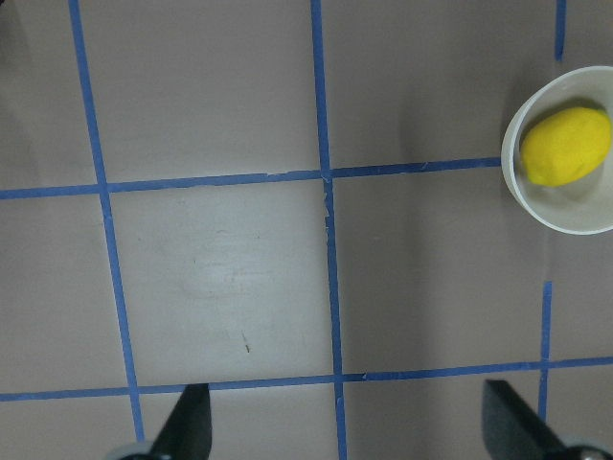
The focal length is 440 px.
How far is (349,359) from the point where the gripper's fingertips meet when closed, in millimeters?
367

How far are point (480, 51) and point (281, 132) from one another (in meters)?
0.217

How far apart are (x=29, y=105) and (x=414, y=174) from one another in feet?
1.334

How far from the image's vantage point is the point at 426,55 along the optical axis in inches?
17.65

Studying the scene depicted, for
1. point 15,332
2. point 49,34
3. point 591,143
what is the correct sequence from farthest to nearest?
point 15,332 > point 49,34 > point 591,143

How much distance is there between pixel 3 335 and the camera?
507 millimetres

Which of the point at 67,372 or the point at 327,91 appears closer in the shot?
the point at 327,91

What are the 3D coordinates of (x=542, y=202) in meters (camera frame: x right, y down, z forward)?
(0.243, -0.030, 0.462)

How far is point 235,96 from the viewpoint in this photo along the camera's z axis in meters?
0.455

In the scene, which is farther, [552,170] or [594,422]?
[594,422]

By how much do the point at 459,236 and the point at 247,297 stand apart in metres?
0.244

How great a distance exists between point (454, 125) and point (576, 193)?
0.484ft

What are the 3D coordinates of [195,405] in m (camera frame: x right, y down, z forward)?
(-0.033, 0.051, 0.130)

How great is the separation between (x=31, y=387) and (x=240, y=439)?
0.254 metres

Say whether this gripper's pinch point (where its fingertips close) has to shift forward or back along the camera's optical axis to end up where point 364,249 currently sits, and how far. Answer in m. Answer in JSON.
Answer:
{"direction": "forward", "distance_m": 0.329}

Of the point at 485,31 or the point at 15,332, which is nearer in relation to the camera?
the point at 485,31

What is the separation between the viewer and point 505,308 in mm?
503

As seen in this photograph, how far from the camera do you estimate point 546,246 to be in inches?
19.28

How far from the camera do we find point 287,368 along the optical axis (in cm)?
51.7

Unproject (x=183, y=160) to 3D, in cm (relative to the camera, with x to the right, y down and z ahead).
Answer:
(-13.2, -7.5, 46.9)

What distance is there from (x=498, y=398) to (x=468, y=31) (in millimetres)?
413

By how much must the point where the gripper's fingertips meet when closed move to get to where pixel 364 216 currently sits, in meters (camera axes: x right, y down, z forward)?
(0.048, -0.075, 0.321)

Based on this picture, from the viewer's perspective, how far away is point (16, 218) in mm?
480

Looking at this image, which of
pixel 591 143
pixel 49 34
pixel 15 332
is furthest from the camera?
pixel 15 332

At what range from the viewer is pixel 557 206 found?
46.4cm

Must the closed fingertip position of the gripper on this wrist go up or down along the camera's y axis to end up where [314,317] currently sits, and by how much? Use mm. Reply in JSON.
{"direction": "down", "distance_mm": 40}

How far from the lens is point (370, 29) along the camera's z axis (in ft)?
1.453
